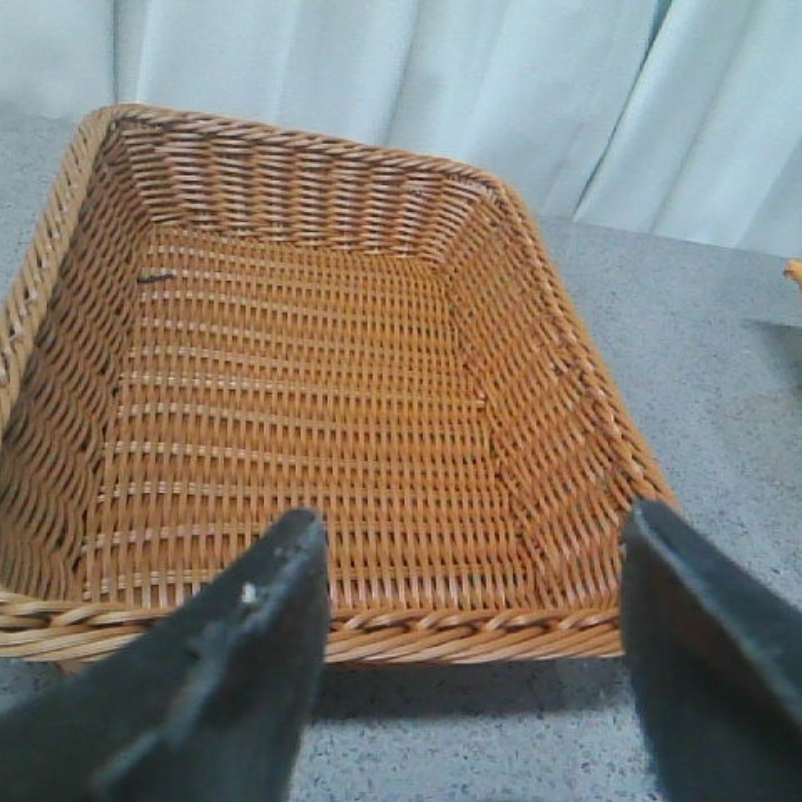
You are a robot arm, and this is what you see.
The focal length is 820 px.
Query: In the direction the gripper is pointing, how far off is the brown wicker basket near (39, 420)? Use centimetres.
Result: 16.6
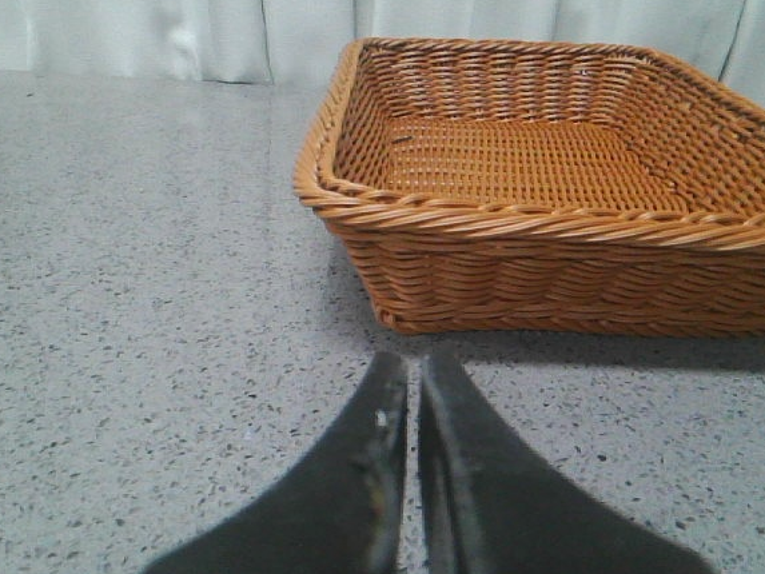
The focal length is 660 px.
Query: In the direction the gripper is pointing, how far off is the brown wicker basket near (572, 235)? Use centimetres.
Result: 10.3
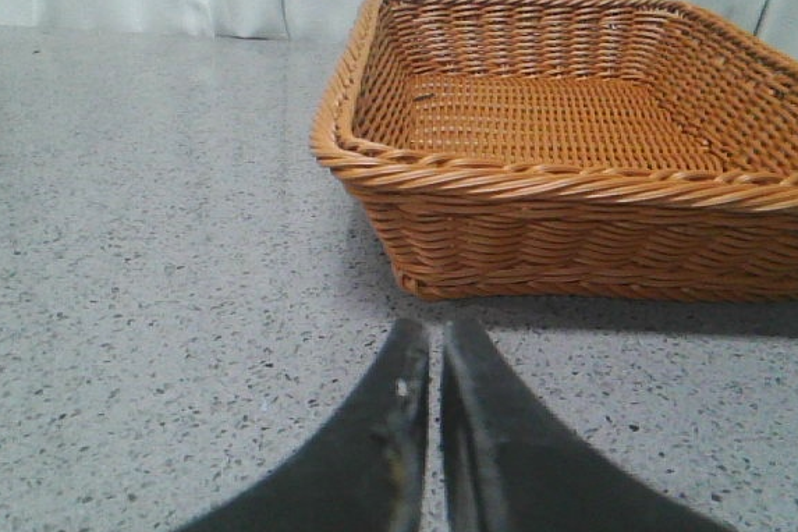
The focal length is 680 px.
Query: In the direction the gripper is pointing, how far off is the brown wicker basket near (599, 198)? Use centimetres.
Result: 10.3
